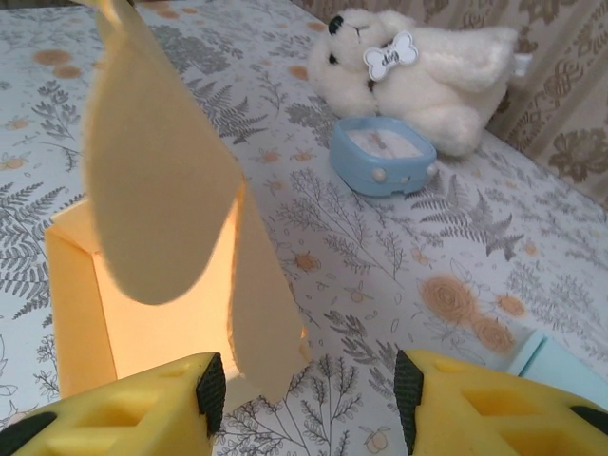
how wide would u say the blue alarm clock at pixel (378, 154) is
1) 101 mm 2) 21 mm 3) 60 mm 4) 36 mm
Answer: 1)
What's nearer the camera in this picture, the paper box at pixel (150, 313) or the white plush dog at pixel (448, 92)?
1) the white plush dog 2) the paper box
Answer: 2)
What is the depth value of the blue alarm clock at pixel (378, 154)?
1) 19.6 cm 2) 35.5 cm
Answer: 2)
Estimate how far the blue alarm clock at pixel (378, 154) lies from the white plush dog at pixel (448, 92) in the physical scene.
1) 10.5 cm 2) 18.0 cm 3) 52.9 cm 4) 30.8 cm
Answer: 1)
